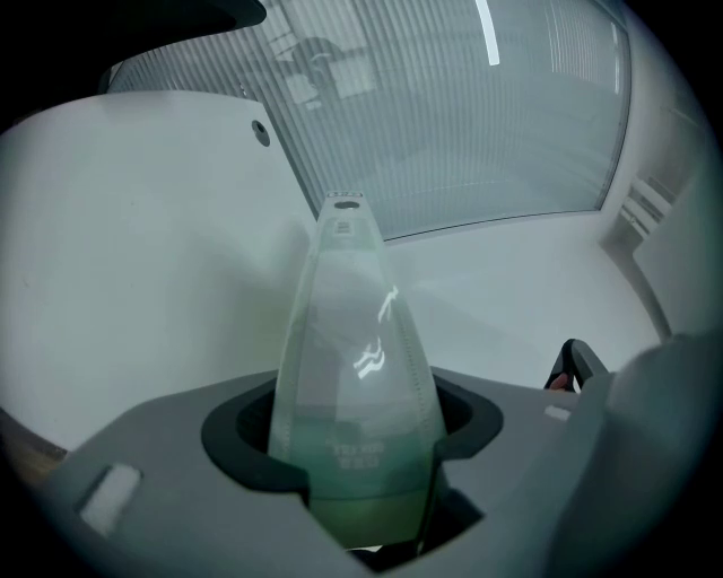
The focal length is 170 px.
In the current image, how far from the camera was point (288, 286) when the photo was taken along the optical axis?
32.6 centimetres

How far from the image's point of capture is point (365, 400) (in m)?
0.071

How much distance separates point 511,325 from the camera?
0.525 metres

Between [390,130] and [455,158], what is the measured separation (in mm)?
219

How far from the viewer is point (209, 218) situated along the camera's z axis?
0.528 feet

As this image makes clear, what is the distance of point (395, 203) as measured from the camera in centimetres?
52.0

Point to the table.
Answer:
(136, 226)

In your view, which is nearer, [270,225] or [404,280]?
[270,225]

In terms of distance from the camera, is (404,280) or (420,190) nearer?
(420,190)

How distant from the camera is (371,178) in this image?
0.452 meters

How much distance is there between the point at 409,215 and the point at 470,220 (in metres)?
0.264

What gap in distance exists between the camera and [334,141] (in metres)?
0.361

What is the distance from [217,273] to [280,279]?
0.445 ft

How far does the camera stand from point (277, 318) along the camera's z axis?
26.7 cm

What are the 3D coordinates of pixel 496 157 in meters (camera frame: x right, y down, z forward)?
(0.443, -0.424, 0.384)

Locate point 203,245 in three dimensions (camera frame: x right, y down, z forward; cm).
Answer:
(-18.0, -4.8, 15.2)

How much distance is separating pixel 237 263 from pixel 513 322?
2.784ft

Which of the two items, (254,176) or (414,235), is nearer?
(254,176)
